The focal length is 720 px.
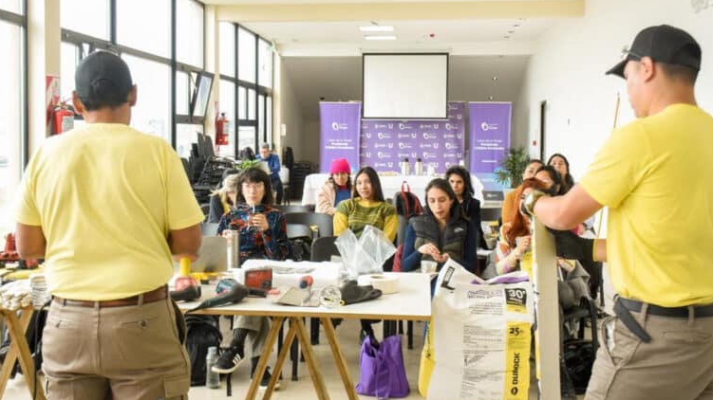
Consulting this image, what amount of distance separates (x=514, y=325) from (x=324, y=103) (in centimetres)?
1205

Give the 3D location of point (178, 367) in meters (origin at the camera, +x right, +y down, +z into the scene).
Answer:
(-0.47, 0.45, 1.93)

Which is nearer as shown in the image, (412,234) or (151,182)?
(151,182)

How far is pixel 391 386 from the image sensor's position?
12.4 feet

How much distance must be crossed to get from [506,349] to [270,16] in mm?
9177

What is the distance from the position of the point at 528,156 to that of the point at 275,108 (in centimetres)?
549

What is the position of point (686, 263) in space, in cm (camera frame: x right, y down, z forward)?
(74, 14, 162)

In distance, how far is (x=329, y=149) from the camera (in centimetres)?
1504

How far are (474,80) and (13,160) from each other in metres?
13.0

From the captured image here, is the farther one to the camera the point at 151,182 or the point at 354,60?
the point at 354,60

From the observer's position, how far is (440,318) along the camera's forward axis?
3.40 m

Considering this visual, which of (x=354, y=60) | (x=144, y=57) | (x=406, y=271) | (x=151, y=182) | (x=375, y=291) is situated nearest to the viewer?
(x=151, y=182)

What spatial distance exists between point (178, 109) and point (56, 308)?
347 inches

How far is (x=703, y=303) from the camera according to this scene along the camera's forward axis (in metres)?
1.62

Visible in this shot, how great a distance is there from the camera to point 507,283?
3478 mm

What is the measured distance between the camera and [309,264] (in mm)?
3851

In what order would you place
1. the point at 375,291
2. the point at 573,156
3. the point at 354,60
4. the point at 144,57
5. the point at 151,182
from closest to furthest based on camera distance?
the point at 151,182
the point at 375,291
the point at 144,57
the point at 573,156
the point at 354,60

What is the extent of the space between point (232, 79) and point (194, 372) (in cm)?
963

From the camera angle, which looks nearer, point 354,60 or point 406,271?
point 406,271

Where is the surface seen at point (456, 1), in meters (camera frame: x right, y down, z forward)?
(1.56, -3.12, 11.32)

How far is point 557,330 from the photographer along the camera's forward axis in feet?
6.35

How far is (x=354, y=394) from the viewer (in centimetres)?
319

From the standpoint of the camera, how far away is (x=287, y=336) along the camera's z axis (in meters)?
3.29
